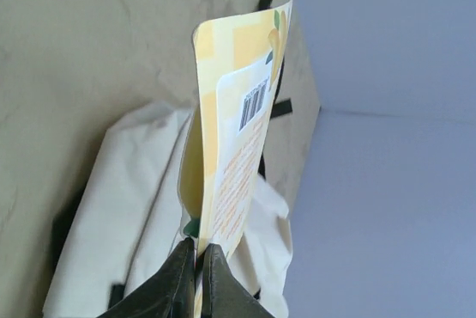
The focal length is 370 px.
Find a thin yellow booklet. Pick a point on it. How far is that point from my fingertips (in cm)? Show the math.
Where the fingertips would meet: pixel (201, 247), depth ≈ 14.8 cm
Thin yellow booklet: pixel (238, 42), depth ≈ 11.6 cm
Ahead = object depth - fingertip depth = 11.6 - 14.8 = -3.2 cm
Right of the fingertips ≈ 1.3 cm
Down from the fingertips ≈ -6.9 cm
Straight-line distance = √(ahead² + right² + down²) = √((-3.2)² + 1.3² + (-6.9)²) = 7.7 cm
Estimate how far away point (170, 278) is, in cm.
10.2
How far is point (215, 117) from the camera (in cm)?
11.4
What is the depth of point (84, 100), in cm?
28.7
